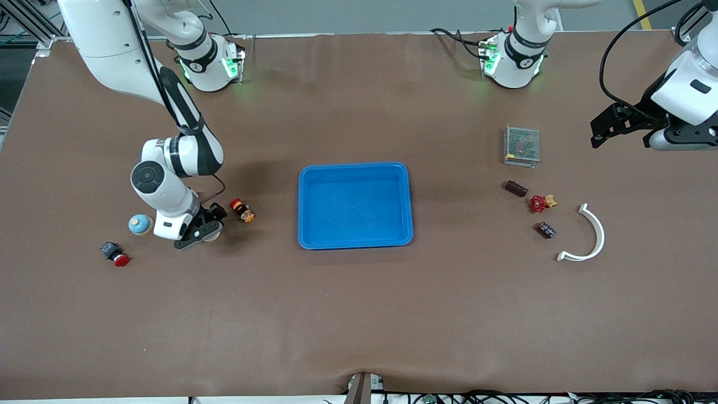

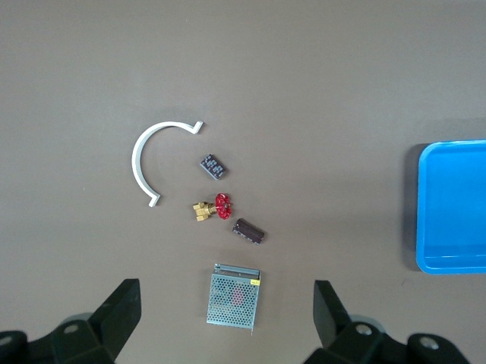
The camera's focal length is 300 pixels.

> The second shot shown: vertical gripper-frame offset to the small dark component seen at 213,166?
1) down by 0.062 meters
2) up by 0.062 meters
2) up by 0.062 meters
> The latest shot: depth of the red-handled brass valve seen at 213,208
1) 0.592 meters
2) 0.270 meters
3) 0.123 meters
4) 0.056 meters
1) 0.592 meters
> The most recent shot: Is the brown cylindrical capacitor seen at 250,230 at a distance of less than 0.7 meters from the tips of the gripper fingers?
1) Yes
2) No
1) Yes
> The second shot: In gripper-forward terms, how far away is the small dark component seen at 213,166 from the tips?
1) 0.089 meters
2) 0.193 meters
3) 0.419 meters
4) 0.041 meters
3) 0.419 meters
